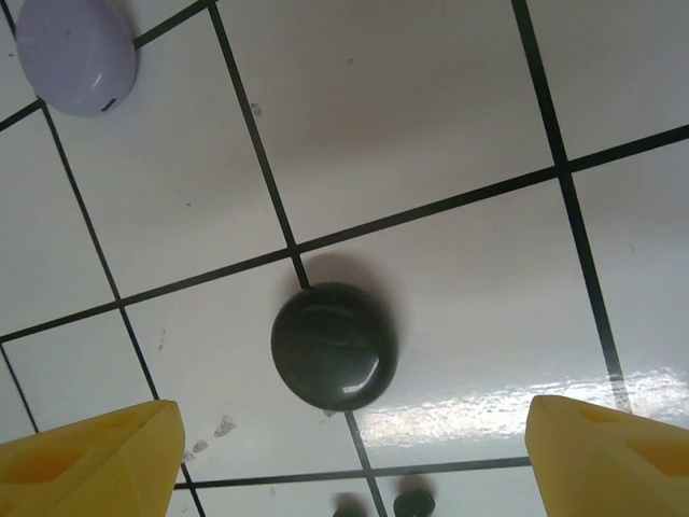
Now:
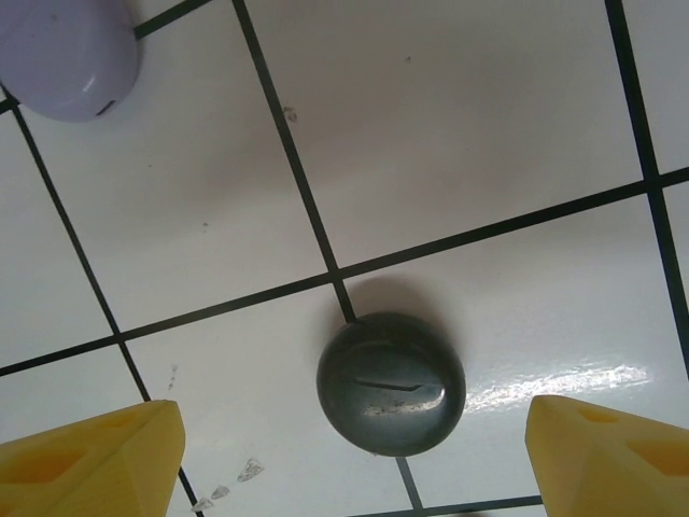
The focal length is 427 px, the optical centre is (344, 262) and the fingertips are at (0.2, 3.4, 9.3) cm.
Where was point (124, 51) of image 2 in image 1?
[124, 59]
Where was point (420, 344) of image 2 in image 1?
[359, 309]
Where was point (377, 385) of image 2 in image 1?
[321, 343]
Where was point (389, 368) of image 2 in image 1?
[332, 329]
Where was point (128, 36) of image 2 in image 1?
[128, 46]
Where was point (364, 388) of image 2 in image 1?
[310, 345]
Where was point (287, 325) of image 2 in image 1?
[254, 294]
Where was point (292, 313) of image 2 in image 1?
[258, 284]
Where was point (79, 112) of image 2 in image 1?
[87, 108]
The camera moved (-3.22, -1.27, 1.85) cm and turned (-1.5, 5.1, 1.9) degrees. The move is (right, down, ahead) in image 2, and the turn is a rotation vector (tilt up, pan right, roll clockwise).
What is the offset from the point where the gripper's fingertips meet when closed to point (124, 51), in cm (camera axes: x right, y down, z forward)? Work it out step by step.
Match in image 1: (124, 59)
Lens distortion: small
Corrected for the turn = (124, 59) rotated by (1.5, -5.1, -1.9) degrees = (63, 42)
Shift in x = 63 - 124 = -61 px
Pixels from centre = 63 - 344 = -281 px
Depth = (focal length × move right - pixels from centre × move ahead) / shift = (427 × (-3.22) - (-281) × 1.85) / (-61) = (-1374.94 - (-519.85)) / (-61) = -855.09 / (-61) = 14.0 cm
Right of the camera ≈ -7.4 cm
Down from the camera ≈ -7.1 cm
Offset = (right, down, depth) - fingertips = (-7.4, -7.1, 14.0) - (0.2, 3.4, 9.3) = (-7.6, -10.5, 4.7) cm
Is that point where the fingertips would close? no
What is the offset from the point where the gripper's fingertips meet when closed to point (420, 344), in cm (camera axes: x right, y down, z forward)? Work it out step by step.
Match in image 1: (359, 309)
Lens distortion: small
Corrected for the turn = (359, 309) rotated by (1.5, -5.1, -1.9) degrees = (322, 298)
Shift in x = 322 - 420 = -98 px
Pixels from centre = 322 - 344 = -22 px
Depth = (focal length × move right - pixels from centre × move ahead) / shift = (427 × (-3.22) - (-22) × 1.85) / (-98) = (-1374.94 - (-40.7)) / (-98) = -1334.24 / (-98) = 13.6 cm
Right of the camera = (x - centre x) × depth / focal length = (420 - 344) × 13.6 / 427 = 2.4 cm
Down from the camera = (y - centre y) × depth / focal length = (344 - 262) × 13.6 / 427 = 2.6 cm
Offset = (right, down, depth) - fingertips = (2.4, 2.6, 13.6) - (0.2, 3.4, 9.3) = (2.2, -0.8, 4.3) cm
Is that point where the fingertips would close? no
